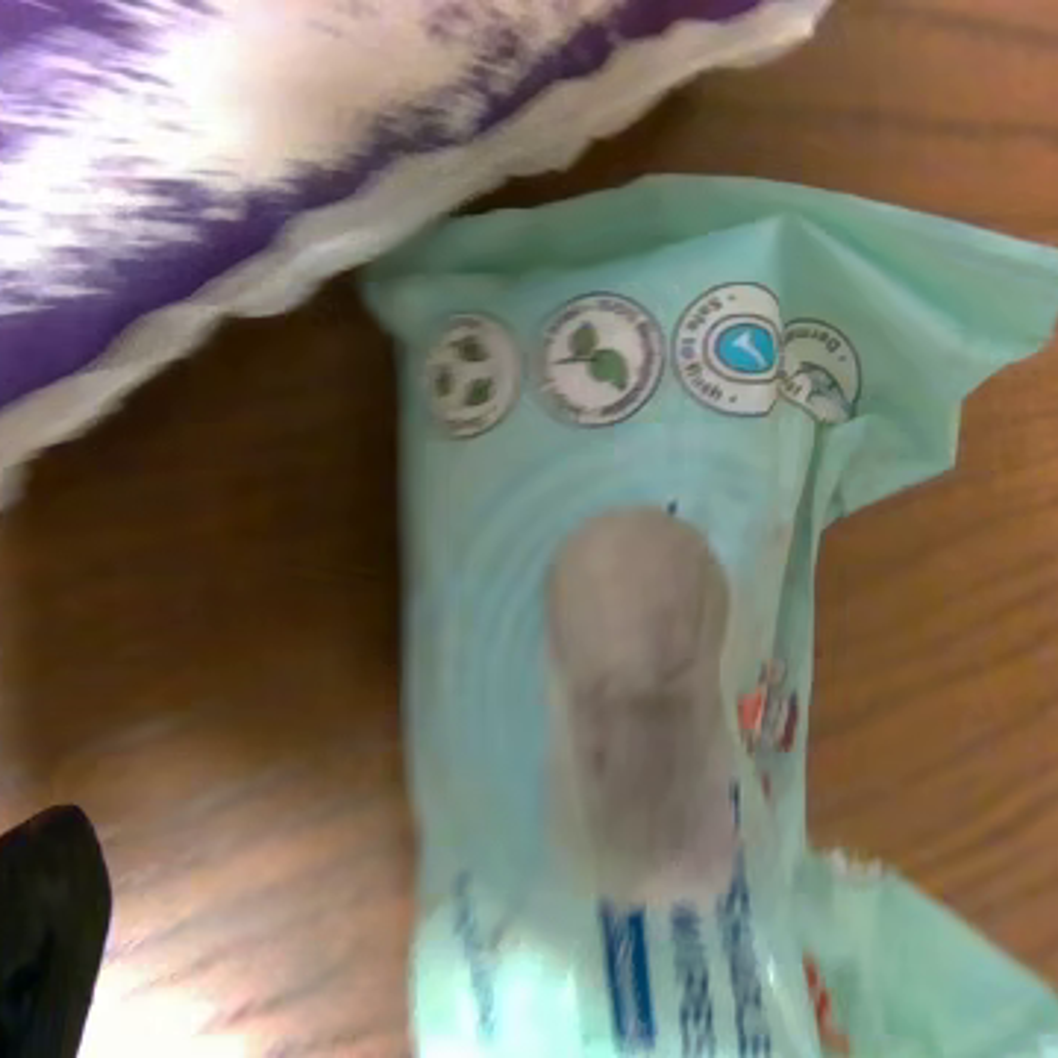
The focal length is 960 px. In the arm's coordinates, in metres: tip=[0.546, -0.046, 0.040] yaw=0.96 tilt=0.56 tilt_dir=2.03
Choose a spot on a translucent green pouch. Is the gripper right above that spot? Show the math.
Translucent green pouch: pixel (700, 348)
Where the gripper would land: (527, 844)
Offset right in the image ≈ 0.020 m
Offset up in the image ≈ 0.055 m
Image right, in the arm's axes = (cos(yaw), sin(yaw)) = (cos(0.96), sin(0.96)) = (0.574, 0.819)
Image up, in the arm's axes = (-sin(yaw), cos(yaw)) = (-0.819, 0.574)
Move = offset right × image right + offset up × image up = 0.020 × (0.574, 0.819) + 0.055 × (-0.819, 0.574) = (-0.034, 0.048) m
Goal = tip + move = (0.546, -0.046) + (-0.034, 0.048) = (0.512, 0.002) m
Distance to move = √((-0.034)² + 0.048²) = 0.059 m
Lined up (within 0.02 m)? 0.059 ≥ 0.02, so no
